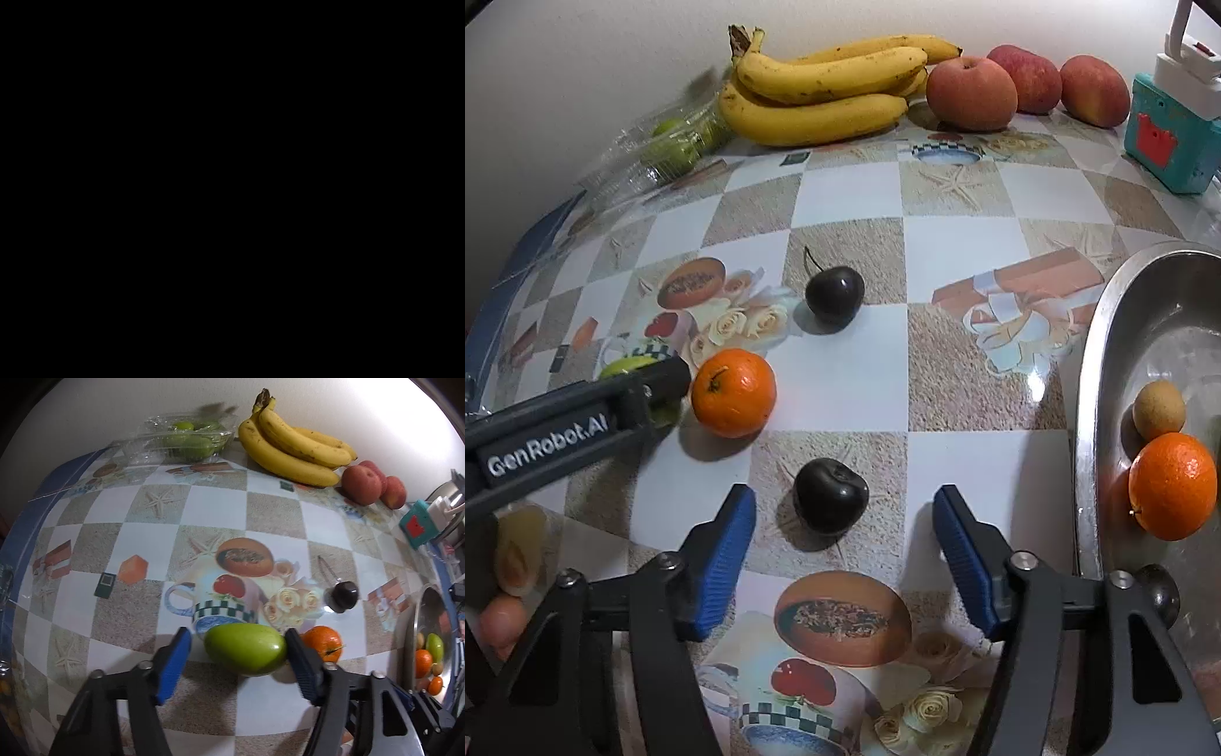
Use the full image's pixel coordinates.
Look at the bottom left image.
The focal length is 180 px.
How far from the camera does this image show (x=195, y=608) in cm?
13.9

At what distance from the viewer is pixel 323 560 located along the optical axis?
0.171 m

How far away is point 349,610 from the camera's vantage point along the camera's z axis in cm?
15.4

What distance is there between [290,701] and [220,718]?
0.057m

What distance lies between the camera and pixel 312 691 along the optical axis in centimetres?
6.4

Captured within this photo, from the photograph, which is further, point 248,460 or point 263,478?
point 248,460

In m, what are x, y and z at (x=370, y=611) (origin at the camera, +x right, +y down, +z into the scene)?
(0.151, 0.032, 0.157)

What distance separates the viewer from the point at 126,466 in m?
0.206

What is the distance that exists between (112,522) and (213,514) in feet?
0.385

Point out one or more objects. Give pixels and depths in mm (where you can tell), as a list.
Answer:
- clear plastic box (180, 441)
- green mango-like fruit (246, 648): 100 mm

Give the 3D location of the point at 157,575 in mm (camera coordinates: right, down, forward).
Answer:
(-68, -6, 145)

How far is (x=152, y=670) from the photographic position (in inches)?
2.66

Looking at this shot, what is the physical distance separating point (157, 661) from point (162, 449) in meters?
0.292

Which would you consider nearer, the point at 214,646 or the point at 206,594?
the point at 214,646

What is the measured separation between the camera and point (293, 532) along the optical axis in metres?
0.179

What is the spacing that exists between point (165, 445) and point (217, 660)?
0.944ft

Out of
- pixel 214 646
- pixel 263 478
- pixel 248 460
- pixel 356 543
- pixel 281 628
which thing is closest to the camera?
pixel 214 646

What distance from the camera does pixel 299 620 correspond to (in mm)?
144
